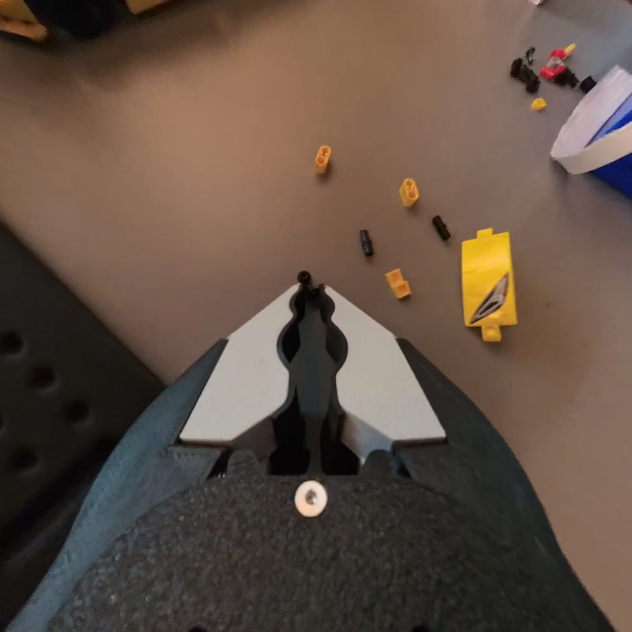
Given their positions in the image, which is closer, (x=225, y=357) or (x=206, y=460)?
(x=206, y=460)

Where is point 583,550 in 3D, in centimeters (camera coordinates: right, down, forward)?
(13.6, 11.9, 13.5)

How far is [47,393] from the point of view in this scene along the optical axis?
0.374 ft

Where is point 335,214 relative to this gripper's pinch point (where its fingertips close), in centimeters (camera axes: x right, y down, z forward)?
(1.3, -4.9, 1.6)

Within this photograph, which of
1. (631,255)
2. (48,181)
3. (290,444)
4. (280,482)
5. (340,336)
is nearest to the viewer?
(280,482)

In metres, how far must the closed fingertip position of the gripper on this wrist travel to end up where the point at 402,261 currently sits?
0.059

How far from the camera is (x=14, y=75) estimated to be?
6.74 inches

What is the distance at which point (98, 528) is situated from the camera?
0.049 metres

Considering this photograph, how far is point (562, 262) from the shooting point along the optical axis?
17.4 cm

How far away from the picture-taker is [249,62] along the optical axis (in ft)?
0.626

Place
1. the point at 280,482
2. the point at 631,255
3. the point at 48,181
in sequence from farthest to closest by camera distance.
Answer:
the point at 631,255 > the point at 48,181 > the point at 280,482

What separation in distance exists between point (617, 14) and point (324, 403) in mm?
427

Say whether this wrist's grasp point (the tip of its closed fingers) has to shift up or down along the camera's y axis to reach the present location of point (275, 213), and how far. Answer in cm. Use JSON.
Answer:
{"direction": "up", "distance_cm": 4.9}

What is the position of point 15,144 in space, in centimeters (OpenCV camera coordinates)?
(-18.1, -10.3, 16.0)

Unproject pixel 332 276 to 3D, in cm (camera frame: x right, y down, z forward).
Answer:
(1.0, -2.3, 15.8)

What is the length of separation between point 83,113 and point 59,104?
1.7 centimetres

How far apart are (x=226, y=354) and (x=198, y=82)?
204 millimetres

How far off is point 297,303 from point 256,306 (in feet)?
0.125

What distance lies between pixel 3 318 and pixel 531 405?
0.880 ft

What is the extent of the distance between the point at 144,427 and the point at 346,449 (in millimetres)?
100

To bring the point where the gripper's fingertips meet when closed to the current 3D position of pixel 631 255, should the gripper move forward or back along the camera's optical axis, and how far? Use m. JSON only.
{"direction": "forward", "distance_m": 0.027}

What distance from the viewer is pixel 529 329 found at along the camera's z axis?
6.32 inches

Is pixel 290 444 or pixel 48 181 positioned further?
pixel 48 181

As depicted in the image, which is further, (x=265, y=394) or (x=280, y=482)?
(x=265, y=394)

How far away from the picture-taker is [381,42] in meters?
0.207

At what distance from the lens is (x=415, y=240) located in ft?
0.552

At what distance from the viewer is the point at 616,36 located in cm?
23.1
